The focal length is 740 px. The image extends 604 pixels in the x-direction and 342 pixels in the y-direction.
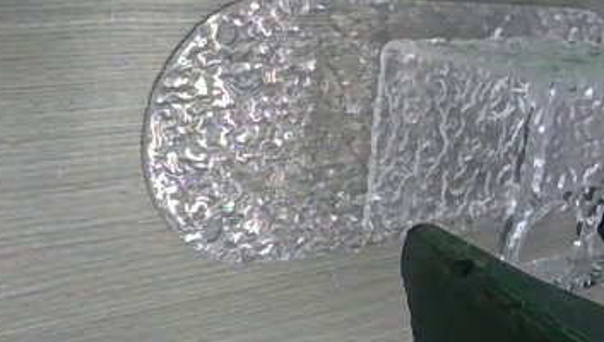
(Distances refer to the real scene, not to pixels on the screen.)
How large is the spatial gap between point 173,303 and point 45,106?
106 mm

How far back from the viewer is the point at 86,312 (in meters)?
0.292

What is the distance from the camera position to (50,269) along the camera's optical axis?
0.909ft

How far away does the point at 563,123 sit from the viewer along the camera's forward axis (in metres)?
0.286

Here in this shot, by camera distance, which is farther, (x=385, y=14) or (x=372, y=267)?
(x=372, y=267)

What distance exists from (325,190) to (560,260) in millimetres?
100

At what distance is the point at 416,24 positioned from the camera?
1.135 feet

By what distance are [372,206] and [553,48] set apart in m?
0.107

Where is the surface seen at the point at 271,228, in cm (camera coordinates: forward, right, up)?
(33.2, -1.5, -2.5)

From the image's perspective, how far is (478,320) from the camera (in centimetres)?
11.4

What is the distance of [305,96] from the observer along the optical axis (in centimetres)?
32.1

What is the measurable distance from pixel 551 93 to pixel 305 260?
0.441ft

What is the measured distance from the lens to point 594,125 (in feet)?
0.974

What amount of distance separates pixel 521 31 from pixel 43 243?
255 millimetres

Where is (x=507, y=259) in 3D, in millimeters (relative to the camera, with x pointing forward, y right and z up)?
(289, 75, -32)

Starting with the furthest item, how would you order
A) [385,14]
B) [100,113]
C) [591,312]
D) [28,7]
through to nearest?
[385,14], [100,113], [28,7], [591,312]

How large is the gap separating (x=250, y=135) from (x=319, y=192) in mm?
49

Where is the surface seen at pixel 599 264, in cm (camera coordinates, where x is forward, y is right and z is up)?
(33.1, 12.2, -3.8)

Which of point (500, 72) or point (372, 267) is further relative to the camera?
point (372, 267)

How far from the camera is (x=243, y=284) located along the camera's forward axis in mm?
335

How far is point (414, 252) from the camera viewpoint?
0.144m

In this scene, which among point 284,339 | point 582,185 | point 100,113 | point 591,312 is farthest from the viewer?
point 284,339

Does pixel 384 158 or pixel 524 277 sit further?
pixel 384 158
